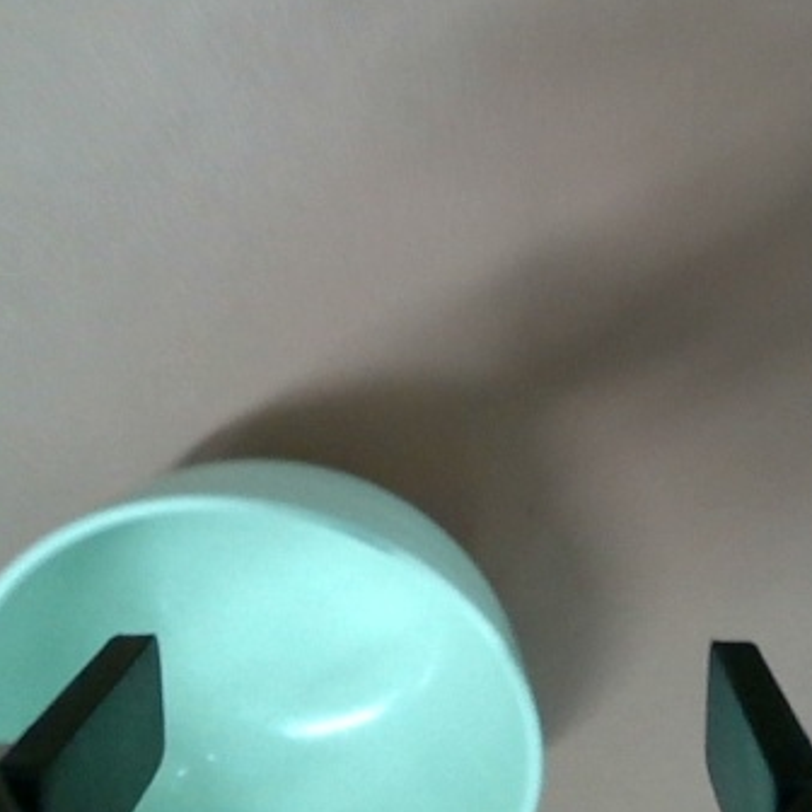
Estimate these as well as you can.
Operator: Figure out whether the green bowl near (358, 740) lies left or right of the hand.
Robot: Left
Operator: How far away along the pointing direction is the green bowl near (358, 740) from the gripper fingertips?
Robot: 85 millimeters
